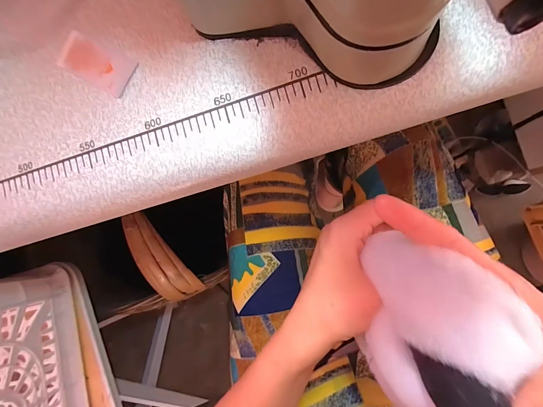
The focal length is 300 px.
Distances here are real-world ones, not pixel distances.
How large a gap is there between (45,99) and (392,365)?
0.937 ft

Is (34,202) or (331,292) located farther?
(34,202)

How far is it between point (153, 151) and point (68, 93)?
79mm

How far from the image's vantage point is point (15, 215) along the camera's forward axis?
0.22 metres

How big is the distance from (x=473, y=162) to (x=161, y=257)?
84.4 cm

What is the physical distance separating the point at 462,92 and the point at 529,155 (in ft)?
2.52

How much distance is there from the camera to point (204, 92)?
0.642 feet

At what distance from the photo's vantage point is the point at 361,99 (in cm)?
18.2

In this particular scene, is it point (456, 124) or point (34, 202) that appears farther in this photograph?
point (456, 124)

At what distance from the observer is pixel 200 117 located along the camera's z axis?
19.5 cm

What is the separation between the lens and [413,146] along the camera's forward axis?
0.33m

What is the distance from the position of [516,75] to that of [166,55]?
221 mm

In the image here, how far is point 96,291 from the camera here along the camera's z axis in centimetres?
73.4

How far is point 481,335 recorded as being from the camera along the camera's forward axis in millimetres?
128

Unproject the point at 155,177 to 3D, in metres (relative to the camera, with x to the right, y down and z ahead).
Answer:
(-0.080, -0.018, 0.205)

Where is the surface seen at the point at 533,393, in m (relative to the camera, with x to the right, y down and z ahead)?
(0.111, 0.081, 0.126)

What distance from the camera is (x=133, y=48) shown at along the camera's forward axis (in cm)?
20.5

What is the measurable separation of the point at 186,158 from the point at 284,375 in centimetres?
15.9

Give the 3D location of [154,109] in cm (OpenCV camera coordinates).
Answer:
(-7.9, -6.3, 20.0)

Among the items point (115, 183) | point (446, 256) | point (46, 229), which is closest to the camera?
point (446, 256)

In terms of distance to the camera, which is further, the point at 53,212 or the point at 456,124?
the point at 456,124

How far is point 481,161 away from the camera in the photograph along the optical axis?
81.9 centimetres

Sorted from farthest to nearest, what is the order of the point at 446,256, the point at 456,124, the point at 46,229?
the point at 456,124 > the point at 46,229 > the point at 446,256
